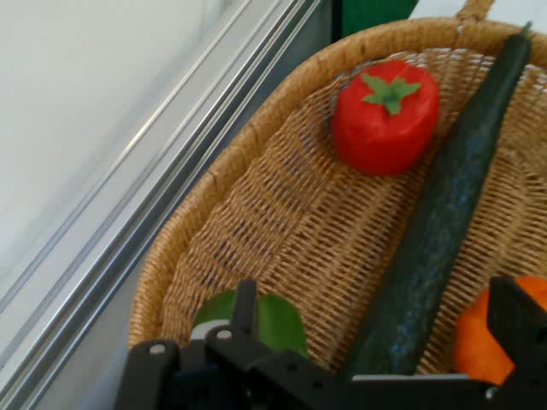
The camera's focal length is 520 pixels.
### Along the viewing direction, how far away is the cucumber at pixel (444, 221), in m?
0.310 m.

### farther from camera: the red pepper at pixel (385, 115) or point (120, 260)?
Point (120, 260).

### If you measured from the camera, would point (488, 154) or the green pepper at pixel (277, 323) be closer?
The green pepper at pixel (277, 323).

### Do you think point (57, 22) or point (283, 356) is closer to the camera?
Point (283, 356).

